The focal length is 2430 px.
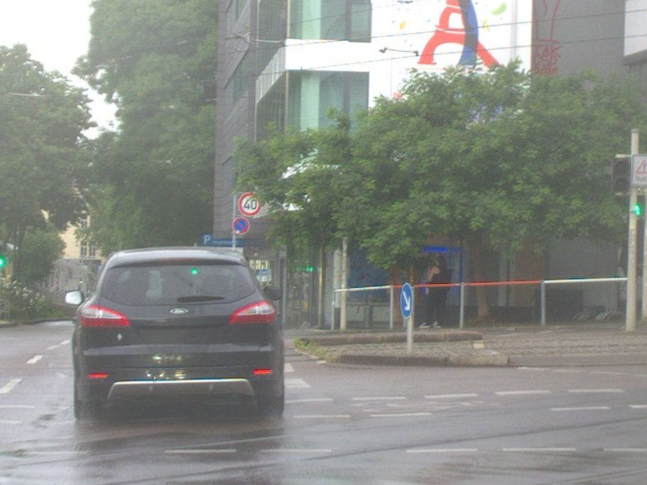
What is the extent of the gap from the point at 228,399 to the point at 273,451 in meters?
0.98

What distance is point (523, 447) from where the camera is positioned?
17.7m

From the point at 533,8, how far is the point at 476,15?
1456mm

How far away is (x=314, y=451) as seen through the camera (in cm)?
1750

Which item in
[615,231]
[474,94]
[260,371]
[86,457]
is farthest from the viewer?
[474,94]

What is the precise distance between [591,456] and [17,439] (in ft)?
14.9

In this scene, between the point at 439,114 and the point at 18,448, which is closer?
the point at 18,448

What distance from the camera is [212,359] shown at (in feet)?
64.2

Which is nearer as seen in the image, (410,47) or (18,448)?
(18,448)

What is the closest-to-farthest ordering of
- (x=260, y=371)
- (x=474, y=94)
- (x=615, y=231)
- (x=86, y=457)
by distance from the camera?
(x=86, y=457)
(x=260, y=371)
(x=615, y=231)
(x=474, y=94)

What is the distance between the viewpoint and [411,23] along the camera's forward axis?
200ft

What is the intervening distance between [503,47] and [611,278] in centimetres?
660

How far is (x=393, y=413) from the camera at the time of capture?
2114 cm

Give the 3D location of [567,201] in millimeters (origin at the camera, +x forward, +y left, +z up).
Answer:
(53349, -5333, 886)

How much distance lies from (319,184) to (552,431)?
41556 millimetres

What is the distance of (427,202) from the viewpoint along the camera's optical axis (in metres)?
52.8

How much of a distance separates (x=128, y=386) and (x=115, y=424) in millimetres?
517

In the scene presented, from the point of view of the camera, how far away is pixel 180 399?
66.9ft

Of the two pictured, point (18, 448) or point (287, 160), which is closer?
point (18, 448)

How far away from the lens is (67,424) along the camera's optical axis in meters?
19.5

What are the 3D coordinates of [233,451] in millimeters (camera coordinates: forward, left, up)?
(17570, 652, -1500)

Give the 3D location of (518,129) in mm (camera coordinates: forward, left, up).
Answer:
(53698, -4304, 2465)

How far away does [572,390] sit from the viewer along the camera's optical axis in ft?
76.2
